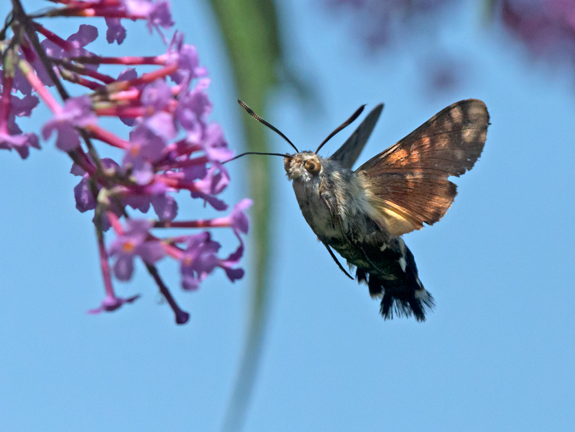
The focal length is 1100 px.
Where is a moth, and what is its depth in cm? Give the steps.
Location: (385, 197)
Endpoints: (337, 264), (467, 99)
Apparent size = sqrt((467 - 337)**2 + (264 - 99)**2) = 210 px
Real size ~ 3.5 cm
Distance from the camera = focal length * real size / apparent size = 1100 * 3.5 / 210 = 18.3 cm
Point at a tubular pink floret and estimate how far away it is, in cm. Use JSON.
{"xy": [105, 267], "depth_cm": 14.9}
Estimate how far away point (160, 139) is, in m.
0.147
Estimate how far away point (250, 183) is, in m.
0.188
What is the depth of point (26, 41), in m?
0.152
